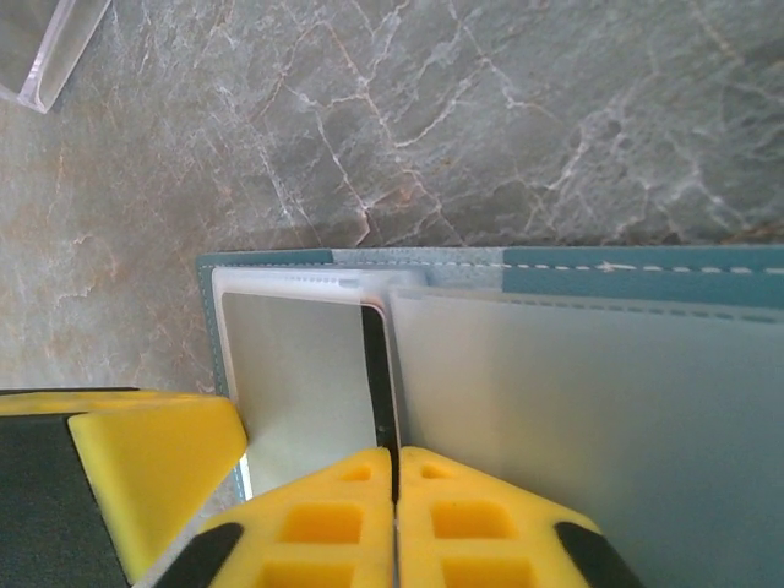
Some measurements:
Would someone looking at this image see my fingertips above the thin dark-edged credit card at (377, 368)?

No.

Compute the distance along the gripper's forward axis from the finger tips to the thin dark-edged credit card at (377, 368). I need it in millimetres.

Looks like 10 mm.

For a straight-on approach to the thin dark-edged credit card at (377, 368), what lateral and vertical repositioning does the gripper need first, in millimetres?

About 4 mm to the left and 17 mm up.

